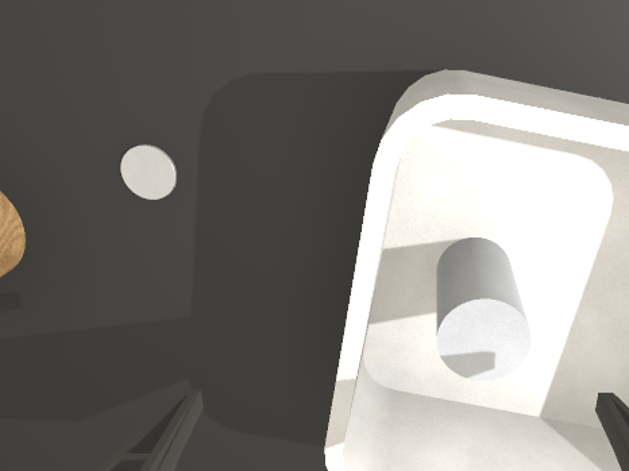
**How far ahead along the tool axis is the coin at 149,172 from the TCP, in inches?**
3.8 inches

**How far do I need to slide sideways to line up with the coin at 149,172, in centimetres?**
9.9 centimetres left

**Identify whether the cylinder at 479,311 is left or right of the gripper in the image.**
right

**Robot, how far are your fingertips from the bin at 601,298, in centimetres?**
11.9 centimetres

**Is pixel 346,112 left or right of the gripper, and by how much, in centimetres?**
2.0 centimetres left

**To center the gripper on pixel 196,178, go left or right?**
left

